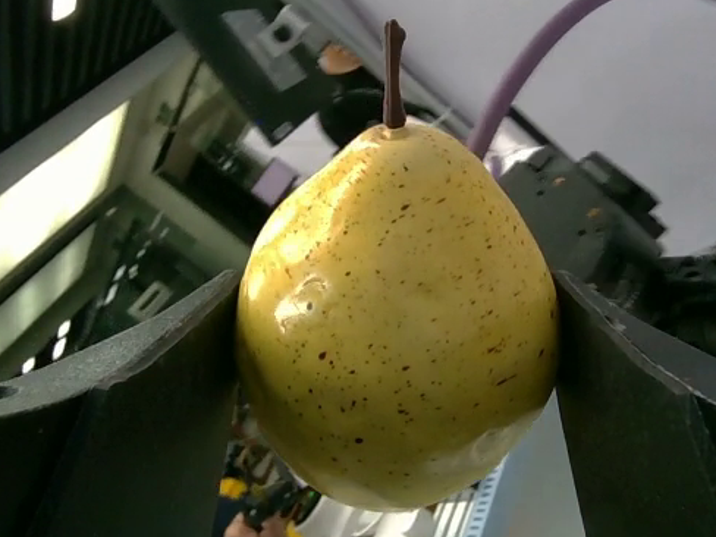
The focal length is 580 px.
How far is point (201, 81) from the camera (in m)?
4.274
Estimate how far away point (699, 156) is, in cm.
63.6
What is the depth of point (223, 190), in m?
4.704
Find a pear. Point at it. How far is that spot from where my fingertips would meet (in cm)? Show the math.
Where the fingertips would meet: pixel (400, 281), depth ~ 14.9 cm
Pear: pixel (396, 323), depth ~ 10.4 cm
Ahead = object depth - fingertip depth = 10.4 - 14.9 = -4.5 cm
Right of the fingertips ~ 0.0 cm
Down from the fingertips ~ 0.2 cm
Total distance = sqrt(ahead**2 + right**2 + down**2) = sqrt((-4.5)**2 + 0.0**2 + 0.2**2) = 4.5 cm
